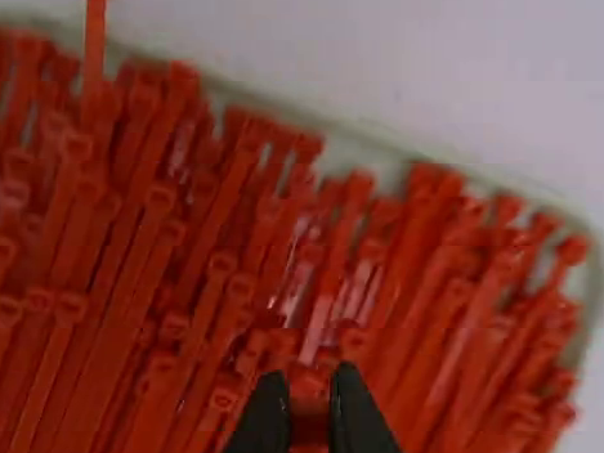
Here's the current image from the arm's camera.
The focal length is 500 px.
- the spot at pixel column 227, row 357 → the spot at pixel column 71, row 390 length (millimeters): 53
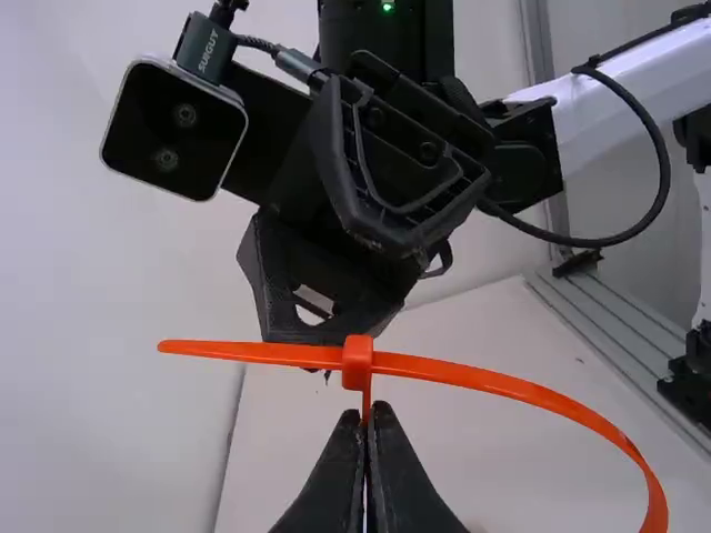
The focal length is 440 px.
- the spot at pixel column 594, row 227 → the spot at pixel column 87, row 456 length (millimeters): 1043
